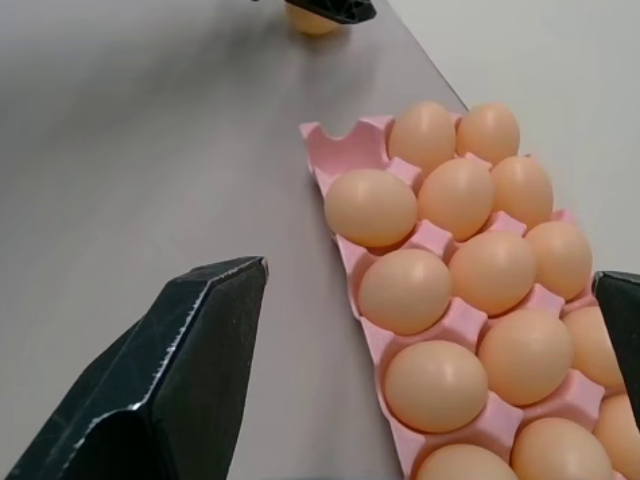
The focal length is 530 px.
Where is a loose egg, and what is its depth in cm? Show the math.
Pixel: (315, 20)
Endpoints: (287, 15), (331, 33)
Size in pixels = sqrt((331 - 287)**2 + (33 - 15)**2) = 48 px
Actual size ~ 3.2 cm
Distance from the camera = focal length * actual size / size in pixels = 530 * 3.2 / 48 = 35.3 cm
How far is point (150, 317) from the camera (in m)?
0.07
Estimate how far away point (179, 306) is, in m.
0.07
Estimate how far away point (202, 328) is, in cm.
6.9
